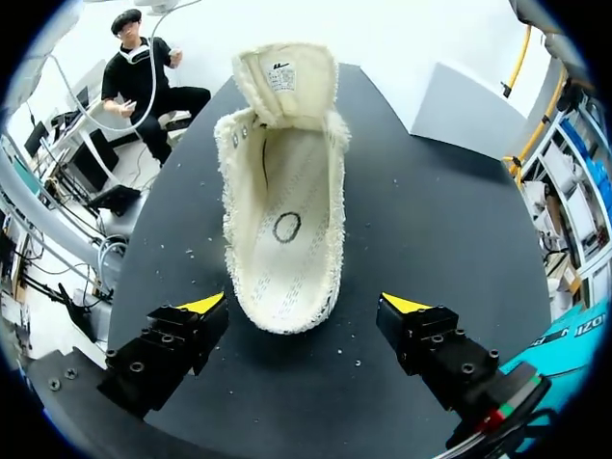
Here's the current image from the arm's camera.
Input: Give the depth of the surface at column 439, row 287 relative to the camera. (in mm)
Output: 163 millimetres
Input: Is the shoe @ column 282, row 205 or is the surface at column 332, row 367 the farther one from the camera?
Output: The shoe @ column 282, row 205
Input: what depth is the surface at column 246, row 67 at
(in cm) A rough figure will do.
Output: 12 centimetres
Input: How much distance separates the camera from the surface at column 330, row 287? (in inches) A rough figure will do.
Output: 5 inches
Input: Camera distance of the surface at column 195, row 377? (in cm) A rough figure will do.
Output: 12 centimetres
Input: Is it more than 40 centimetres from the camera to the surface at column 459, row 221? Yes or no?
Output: No
